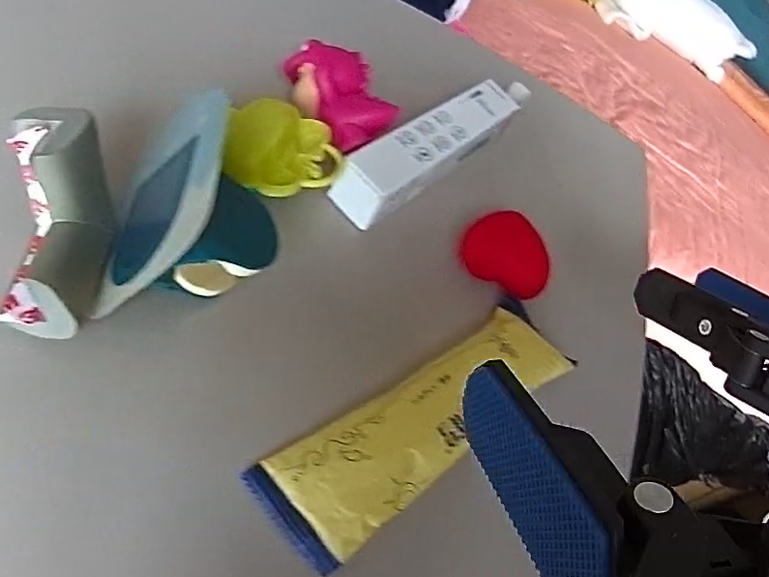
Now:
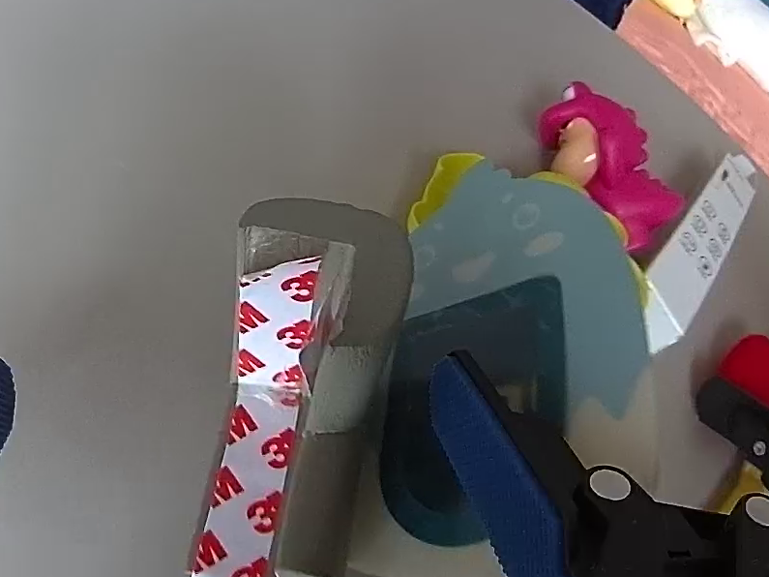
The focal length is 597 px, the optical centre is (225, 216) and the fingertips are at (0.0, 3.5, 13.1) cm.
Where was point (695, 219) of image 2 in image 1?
[422, 123]
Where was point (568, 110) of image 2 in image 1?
[298, 59]
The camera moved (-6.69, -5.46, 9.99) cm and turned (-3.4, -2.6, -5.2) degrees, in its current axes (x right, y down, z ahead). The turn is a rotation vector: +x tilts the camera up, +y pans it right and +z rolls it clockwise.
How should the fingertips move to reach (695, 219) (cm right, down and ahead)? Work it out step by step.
Match in image 1: (422, 123)
Lens distortion: too large to triangulate
Depth ~ 17.9 cm
Right of the camera ~ 18.3 cm
Down from the camera ~ 0.1 cm
From the fingertips = (right, down, depth) - fingertips = (18.3, 0.1, 17.9) - (0.0, 3.5, 13.1) = (18.3, -3.4, 4.8) cm
Would the fingertips close on that exact spot? no
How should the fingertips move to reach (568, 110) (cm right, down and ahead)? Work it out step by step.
Match in image 1: (298, 59)
Lens distortion: too large to triangulate
Depth ~ 19.0 cm
Right of the camera ~ 12.5 cm
Down from the camera ~ -3.9 cm
From the fingertips = (right, down, depth) - fingertips = (12.5, -3.9, 19.0) - (0.0, 3.5, 13.1) = (12.5, -7.4, 5.9) cm
Would the fingertips close on that exact spot? no
